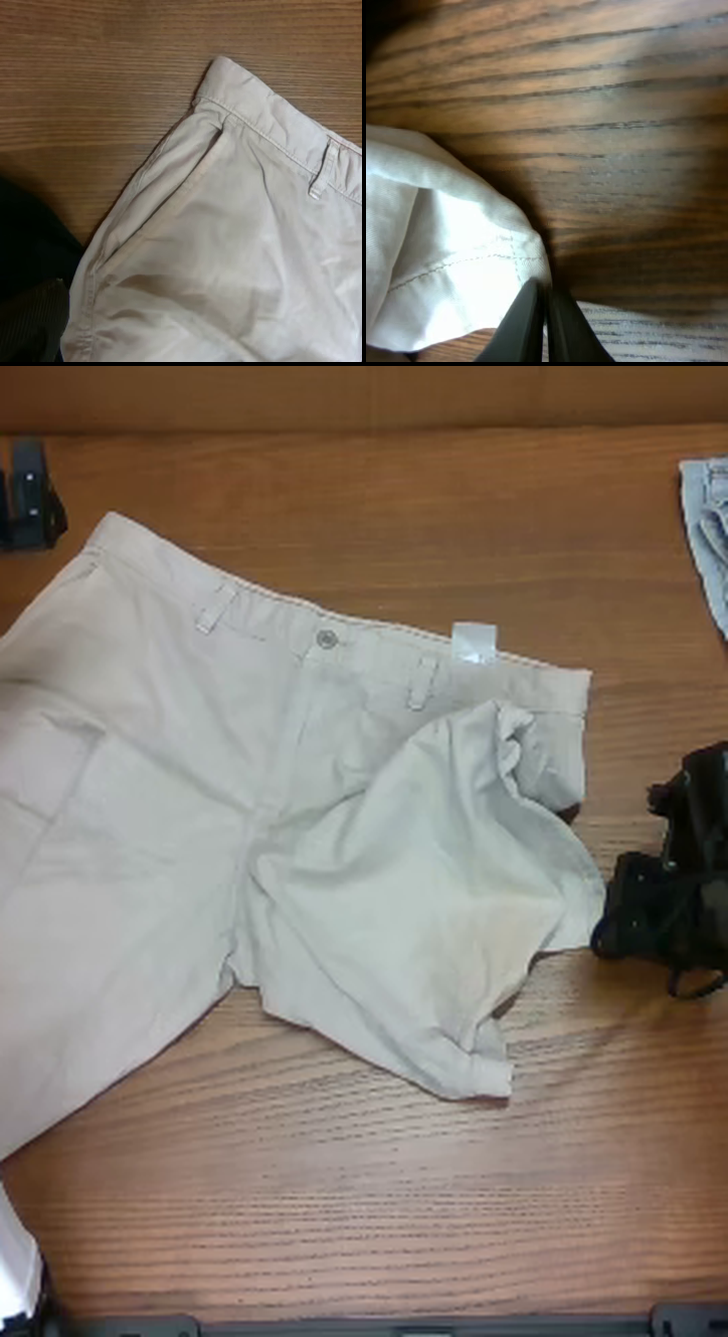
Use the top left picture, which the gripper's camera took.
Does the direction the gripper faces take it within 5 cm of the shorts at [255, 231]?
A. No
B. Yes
A
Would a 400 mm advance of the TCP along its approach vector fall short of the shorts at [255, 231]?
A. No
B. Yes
A
